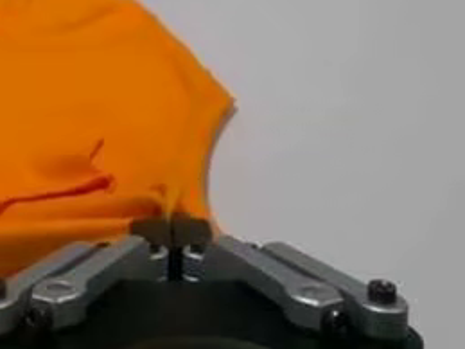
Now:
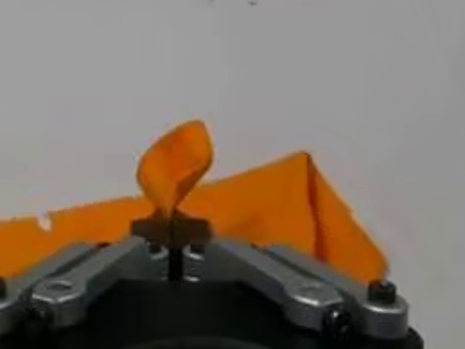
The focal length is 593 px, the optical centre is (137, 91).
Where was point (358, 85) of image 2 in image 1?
[235, 24]
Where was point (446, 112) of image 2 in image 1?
[301, 37]
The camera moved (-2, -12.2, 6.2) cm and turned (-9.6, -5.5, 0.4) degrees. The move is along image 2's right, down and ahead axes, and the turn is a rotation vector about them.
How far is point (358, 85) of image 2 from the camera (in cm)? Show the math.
Match in image 1: (235, 24)
Lens distortion: small
Without the rotation = (235, 24) rotated by (9.6, 5.5, -0.4) degrees = (298, -83)
Disparity in y = -83 - 85 = -168 px
Pixels from centre = -83 - 91 = -174 px
Depth = (focal length * move down - pixels from centre * move ahead) / disparity = (593 * (-12.2) - (-174) * 6.2) / (-168) = (-7234.6 - (-1078.8)) / (-168) = -6155.8 / (-168) = 36.6 cm
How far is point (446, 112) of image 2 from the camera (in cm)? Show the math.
Match in image 1: (301, 37)
Lens distortion: small
Without the rotation = (301, 37) rotated by (9.6, 5.5, -0.4) degrees = (370, -71)
Disparity in y = -71 - 112 = -183 px
Pixels from centre = -71 - 91 = -162 px
Depth = (focal length * move down - pixels from centre * move ahead) / disparity = (593 * (-12.2) - (-162) * 6.2) / (-183) = (-7234.6 - (-1004.4)) / (-183) = -6230.2 / (-183) = 34.0 cm
